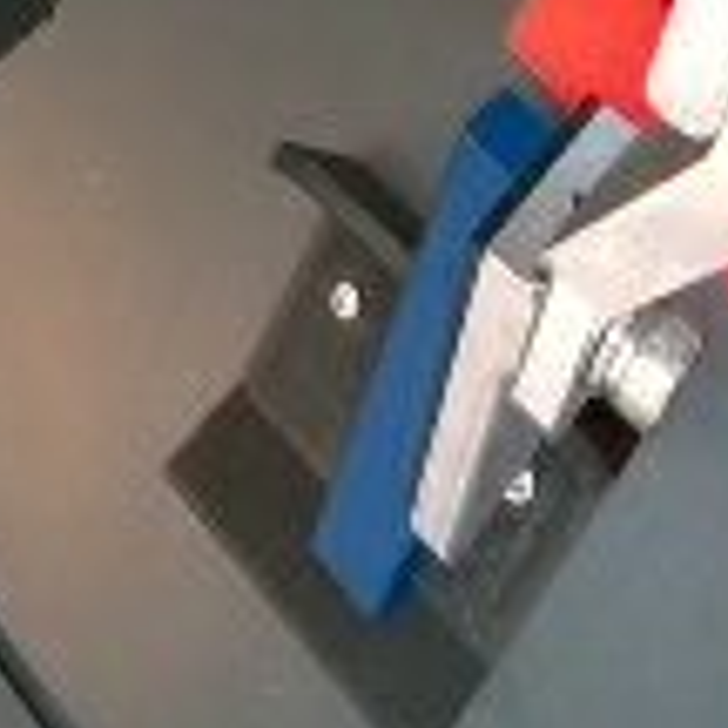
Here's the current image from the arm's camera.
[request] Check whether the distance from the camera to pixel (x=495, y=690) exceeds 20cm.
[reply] Yes
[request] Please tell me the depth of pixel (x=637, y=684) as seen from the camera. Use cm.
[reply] 36.7cm
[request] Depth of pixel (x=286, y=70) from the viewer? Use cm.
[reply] 39.4cm
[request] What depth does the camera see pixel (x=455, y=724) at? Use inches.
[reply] 15.2in
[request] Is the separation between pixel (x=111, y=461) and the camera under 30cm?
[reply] No
